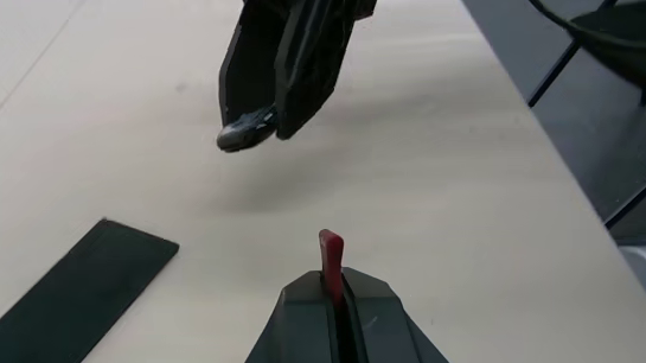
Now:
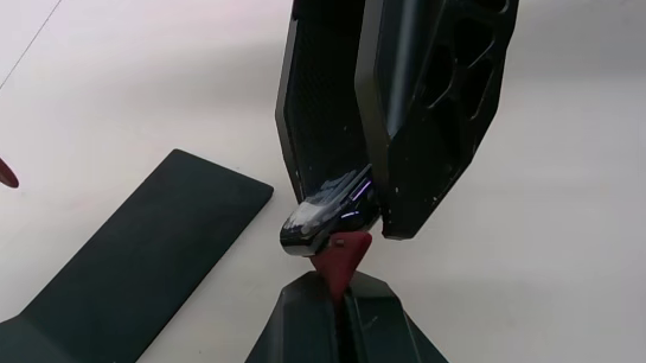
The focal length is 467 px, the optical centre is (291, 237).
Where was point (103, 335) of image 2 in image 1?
[40, 359]
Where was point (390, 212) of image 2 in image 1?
moved
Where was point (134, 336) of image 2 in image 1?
[66, 359]
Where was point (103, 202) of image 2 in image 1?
[41, 258]
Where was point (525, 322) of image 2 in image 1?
hidden
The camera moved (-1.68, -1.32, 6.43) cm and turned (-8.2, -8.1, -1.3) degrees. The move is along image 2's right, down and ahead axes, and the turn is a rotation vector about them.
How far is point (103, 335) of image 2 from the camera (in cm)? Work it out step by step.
Match in image 1: (40, 359)
Lens distortion: small
Corrected for the turn = (40, 359) rotated by (8.2, 8.1, 1.3) degrees = (123, 280)
Disparity in y = 280 − 335 = -55 px
Pixels from centre = 280 − 237 = 43 px
Depth = (focal length × move down − pixels from centre × move ahead) / disparity = (467 × (-1.32) − 43 × 6.43) / (-55) = (-616.44 − 276.49) / (-55) = -892.93 / (-55) = 16.2 cm
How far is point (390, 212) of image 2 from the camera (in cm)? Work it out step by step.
Match in image 1: it moved, so can't triangulate
Depth by eye ≈ 8.4 cm
